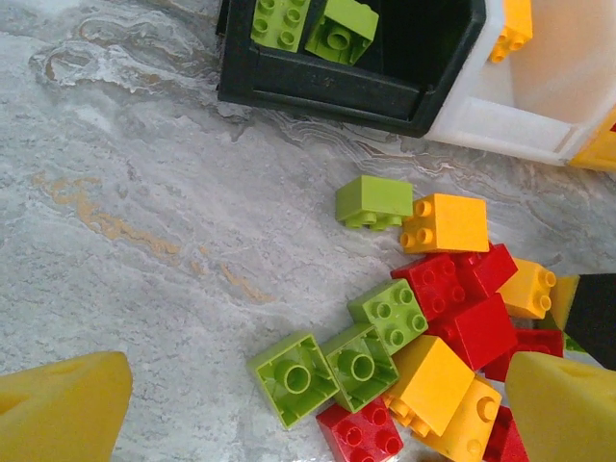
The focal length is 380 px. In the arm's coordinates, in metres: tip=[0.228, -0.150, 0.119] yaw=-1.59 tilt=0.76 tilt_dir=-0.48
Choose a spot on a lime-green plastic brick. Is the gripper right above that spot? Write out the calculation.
Lime-green plastic brick: at (360, 361)
Where the gripper would land: (235, 344)
Offset right in the image ≈ 0.062 m
Offset up in the image ≈ -0.010 m
Image right, in the arm's axes = (cos(yaw), sin(yaw)) = (cos(-1.59), sin(-1.59)) = (-0.019, -1.000)
Image up, in the arm's axes = (-sin(yaw), cos(yaw)) = (1.000, -0.019)
Move = offset right · image right + offset up · image up = 0.062 · (-0.019, -1.000) + (-0.010) · (1.000, -0.019) = (-0.011, -0.062) m
Goal = tip + move = (0.228, -0.150) + (-0.011, -0.062) = (0.217, -0.212) m
Length of the move = √((-0.011)² + (-0.062)²) = 0.063 m
Lined up (within 0.02 m)? 0.063 ≥ 0.02, so no
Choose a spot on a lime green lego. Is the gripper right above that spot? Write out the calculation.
Lime green lego: at (345, 29)
Where the gripper would land: (235, 344)
Offset right in the image ≈ 0.049 m
Offset up in the image ≈ 0.174 m
Image right, in the arm's axes = (cos(yaw), sin(yaw)) = (cos(-1.59), sin(-1.59)) = (-0.019, -1.000)
Image up, in the arm's axes = (-sin(yaw), cos(yaw)) = (1.000, -0.019)
Move = offset right · image right + offset up · image up = 0.049 · (-0.019, -1.000) + 0.174 · (1.000, -0.019) = (0.173, -0.052) m
Goal = tip + move = (0.228, -0.150) + (0.173, -0.052) = (0.401, -0.202) m
Length of the move = √(0.173² + (-0.052)²) = 0.181 m
Lined up (within 0.02 m)? 0.181 ≥ 0.02, so no
